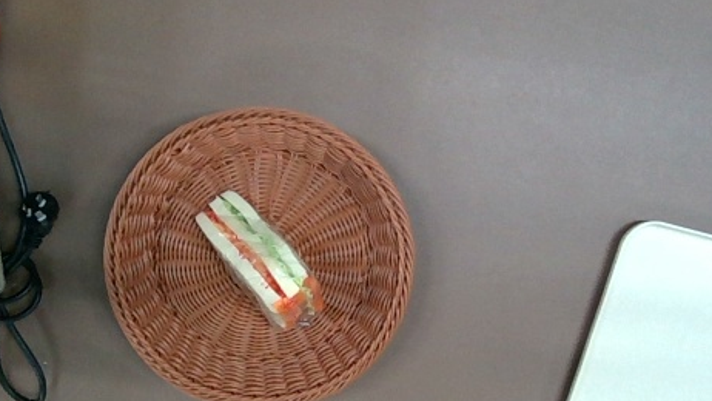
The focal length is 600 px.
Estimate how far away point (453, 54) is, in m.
0.59
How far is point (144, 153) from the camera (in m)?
0.60
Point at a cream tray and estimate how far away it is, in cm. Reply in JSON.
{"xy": [694, 363], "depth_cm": 64.6}
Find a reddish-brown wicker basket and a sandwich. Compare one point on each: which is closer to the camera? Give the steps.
Reddish-brown wicker basket: at (164, 323), depth ≈ 60.0 cm
Sandwich: at (258, 258), depth ≈ 53.0 cm
Comparison: 53.0 < 60.0
Closer to the camera: sandwich
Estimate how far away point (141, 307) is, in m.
0.58
